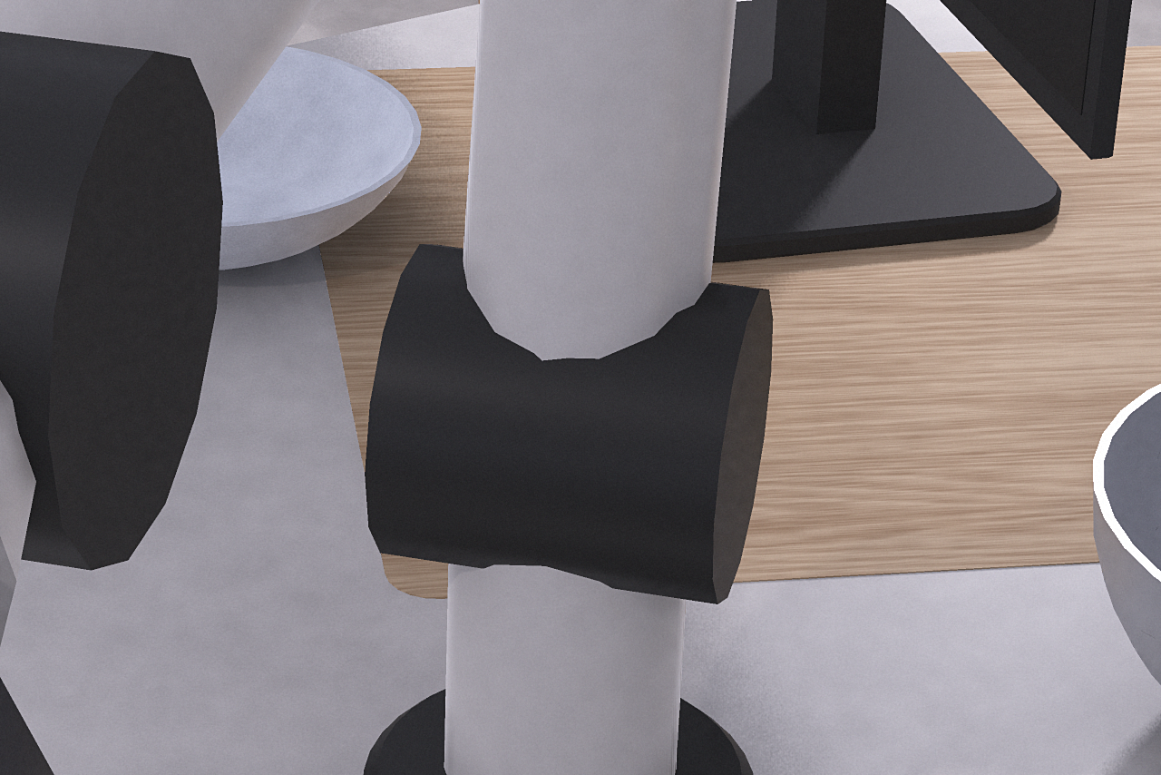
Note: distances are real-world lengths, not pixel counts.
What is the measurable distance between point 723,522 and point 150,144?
35.2 cm

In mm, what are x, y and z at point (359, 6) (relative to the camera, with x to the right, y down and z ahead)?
(-247, -425, 3813)

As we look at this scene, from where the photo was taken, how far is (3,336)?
1.626 ft

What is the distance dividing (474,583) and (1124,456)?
24.7cm

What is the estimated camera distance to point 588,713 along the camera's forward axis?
889 millimetres

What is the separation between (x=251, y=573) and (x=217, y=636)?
0.04 meters

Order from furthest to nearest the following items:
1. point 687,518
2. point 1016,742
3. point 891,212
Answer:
point 891,212
point 1016,742
point 687,518

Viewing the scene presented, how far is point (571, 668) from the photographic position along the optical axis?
34.72 inches

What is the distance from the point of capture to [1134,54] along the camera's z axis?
57.72 inches

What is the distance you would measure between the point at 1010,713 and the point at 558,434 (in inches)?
9.73

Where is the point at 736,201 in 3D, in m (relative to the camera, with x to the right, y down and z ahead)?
(0.059, -0.071, 1.304)

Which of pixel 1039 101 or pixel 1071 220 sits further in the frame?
pixel 1071 220

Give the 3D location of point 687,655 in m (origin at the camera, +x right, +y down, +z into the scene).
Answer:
(0.033, 0.082, 1.050)

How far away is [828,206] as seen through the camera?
4.276 ft

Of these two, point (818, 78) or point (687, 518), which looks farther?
point (818, 78)

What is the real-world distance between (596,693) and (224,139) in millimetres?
505

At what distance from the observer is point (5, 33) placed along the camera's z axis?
0.53 m

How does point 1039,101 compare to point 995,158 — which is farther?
point 995,158

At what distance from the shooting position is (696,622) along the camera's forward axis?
106.6 cm

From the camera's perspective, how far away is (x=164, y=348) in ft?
1.80

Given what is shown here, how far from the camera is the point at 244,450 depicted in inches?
45.20

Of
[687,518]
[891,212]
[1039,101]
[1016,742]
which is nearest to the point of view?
[687,518]

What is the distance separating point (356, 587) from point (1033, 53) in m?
0.28
